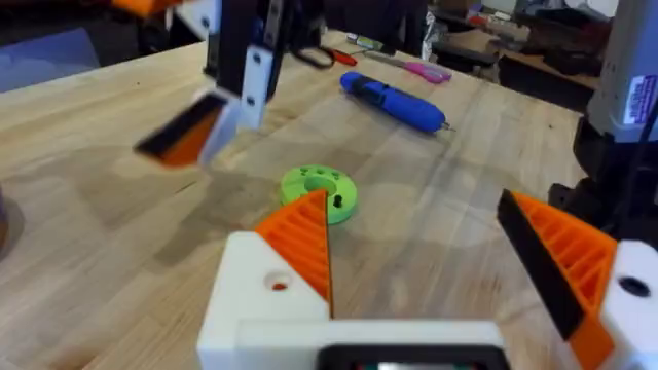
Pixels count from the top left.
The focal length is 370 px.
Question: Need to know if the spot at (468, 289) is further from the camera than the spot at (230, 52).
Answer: yes

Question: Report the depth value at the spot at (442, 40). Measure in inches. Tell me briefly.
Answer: Roughly 58.7 inches.

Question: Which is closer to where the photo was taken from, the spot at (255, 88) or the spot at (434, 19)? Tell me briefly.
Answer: The spot at (255, 88) is closest.

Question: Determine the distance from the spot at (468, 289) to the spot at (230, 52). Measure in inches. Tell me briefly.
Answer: approx 12.1 inches

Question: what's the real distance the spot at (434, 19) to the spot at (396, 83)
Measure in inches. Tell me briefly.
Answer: Approximately 49.1 inches.

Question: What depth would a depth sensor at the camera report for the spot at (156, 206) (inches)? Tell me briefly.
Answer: 15.3 inches from the camera.

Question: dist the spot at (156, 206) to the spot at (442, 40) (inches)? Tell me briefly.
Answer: Close to 55.6 inches.

